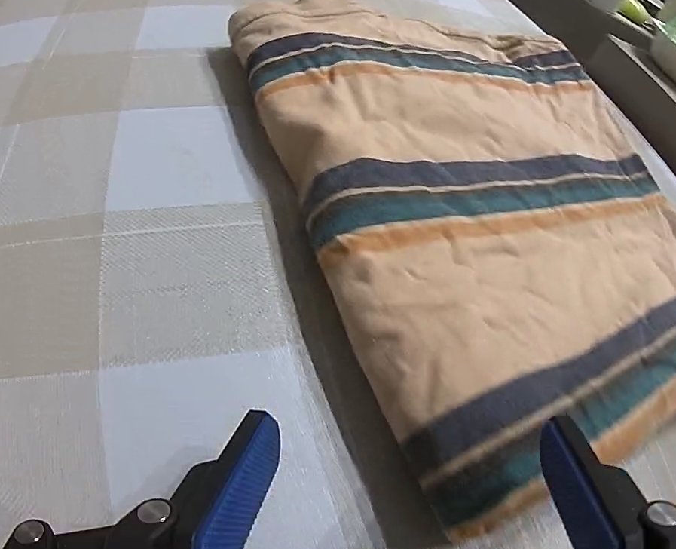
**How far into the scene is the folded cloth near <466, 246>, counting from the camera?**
About 20.0 centimeters.

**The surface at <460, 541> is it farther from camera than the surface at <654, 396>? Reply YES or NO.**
NO

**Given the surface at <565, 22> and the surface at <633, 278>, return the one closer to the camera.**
Looks like the surface at <633, 278>.

